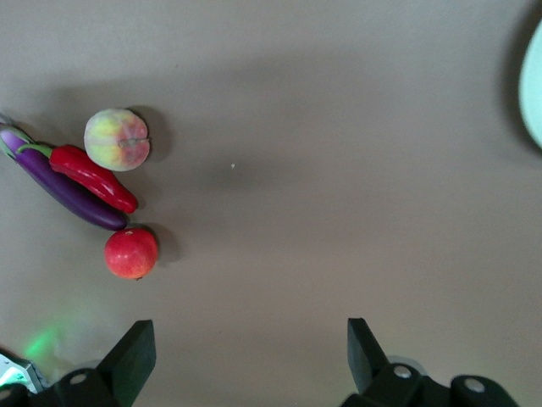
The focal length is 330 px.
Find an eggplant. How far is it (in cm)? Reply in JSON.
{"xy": [64, 190], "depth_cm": 46.1}
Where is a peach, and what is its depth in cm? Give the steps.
Pixel: (117, 143)
Edges: (116, 108), (116, 170)
Size in the image = 170 − 108 = 62 px
Physical size ≈ 7.6 cm
Depth = focal length × physical size / size in the image = 330 × 7.6 / 62 = 40.5 cm
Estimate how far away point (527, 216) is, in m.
0.391
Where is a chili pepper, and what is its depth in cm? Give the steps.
Pixel: (69, 160)
Edges: (38, 144), (136, 200)
Size in the image = √((136 − 38)² + (200 − 144)²) = 113 px
Physical size ≈ 15.6 cm
Depth = focal length × physical size / size in the image = 330 × 15.6 / 113 = 45.6 cm
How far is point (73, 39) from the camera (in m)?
0.409
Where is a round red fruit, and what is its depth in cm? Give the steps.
Pixel: (130, 252)
Edges: (104, 253), (157, 253)
Size in the image = 157 − 104 = 53 px
Physical size ≈ 7.7 cm
Depth = focal length × physical size / size in the image = 330 × 7.7 / 53 = 47.9 cm
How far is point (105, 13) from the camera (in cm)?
38.5
